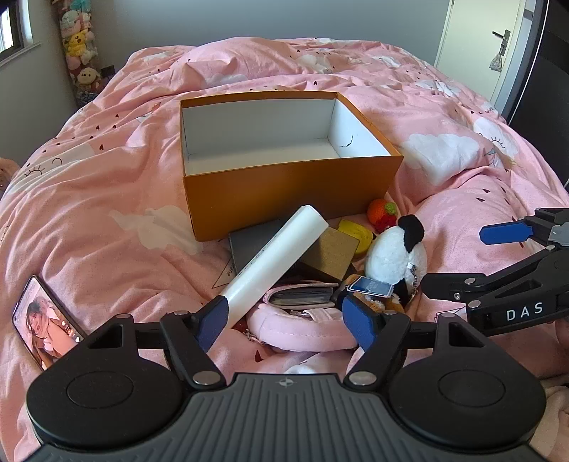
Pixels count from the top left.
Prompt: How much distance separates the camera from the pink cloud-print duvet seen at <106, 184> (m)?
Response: 0.343m

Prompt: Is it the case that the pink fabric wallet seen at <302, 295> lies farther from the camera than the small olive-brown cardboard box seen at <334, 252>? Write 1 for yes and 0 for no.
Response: 0

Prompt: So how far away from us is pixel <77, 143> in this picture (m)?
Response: 0.431m

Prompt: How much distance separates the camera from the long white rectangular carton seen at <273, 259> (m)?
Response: 0.266m

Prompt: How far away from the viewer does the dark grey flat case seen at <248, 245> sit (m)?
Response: 0.344m

